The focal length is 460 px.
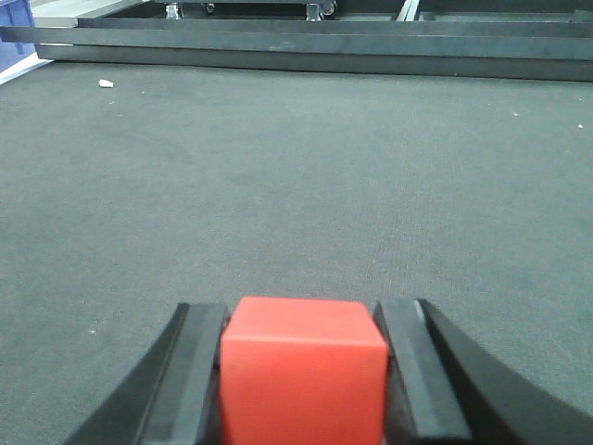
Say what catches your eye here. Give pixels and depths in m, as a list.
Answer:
- dark mat [296,185]: 0.614 m
- magnetic block [302,371]: 0.098 m

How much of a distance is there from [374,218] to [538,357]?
22.6 cm

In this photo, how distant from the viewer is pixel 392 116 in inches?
30.72

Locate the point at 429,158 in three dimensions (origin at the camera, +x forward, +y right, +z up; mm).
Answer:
(654, 191, 70)

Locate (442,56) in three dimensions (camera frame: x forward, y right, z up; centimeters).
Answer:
(89.9, 28.6, 29.6)

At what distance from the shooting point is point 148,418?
0.249ft

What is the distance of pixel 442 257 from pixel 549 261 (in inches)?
4.10

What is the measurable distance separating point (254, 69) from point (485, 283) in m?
0.745

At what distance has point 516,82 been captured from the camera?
865 millimetres

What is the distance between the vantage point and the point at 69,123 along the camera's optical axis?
0.825m

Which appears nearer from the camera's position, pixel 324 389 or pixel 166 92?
pixel 324 389

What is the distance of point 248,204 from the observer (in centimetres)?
58.2

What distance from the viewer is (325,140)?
0.721 m

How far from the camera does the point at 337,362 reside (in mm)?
97

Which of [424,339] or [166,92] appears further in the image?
[166,92]

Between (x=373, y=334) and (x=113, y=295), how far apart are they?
40.9cm

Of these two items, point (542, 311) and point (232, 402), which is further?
point (542, 311)

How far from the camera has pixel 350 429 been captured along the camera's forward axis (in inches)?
3.91
